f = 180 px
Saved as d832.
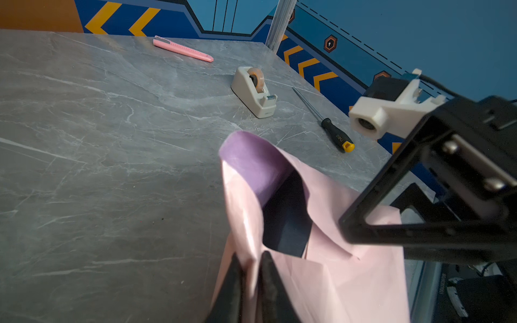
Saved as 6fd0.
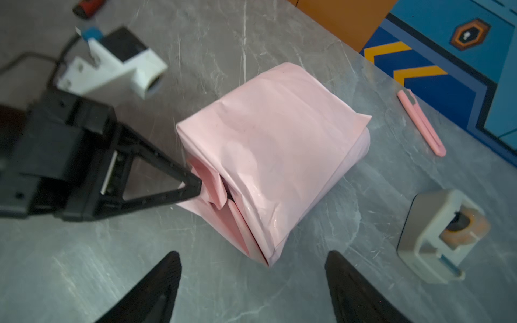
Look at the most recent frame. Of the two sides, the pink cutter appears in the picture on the right.
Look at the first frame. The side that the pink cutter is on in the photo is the left.
